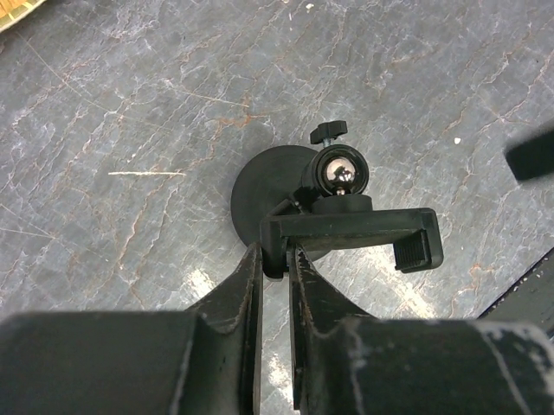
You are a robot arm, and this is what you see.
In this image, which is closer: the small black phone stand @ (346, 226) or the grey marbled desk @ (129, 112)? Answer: The small black phone stand
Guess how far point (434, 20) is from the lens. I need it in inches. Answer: 13.9 inches
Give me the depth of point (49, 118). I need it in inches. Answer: 12.1 inches
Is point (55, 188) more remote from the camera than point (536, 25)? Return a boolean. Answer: False
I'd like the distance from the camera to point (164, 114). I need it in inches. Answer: 12.5 inches
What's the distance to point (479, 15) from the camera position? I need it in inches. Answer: 14.1 inches
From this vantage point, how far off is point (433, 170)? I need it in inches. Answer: 13.4 inches
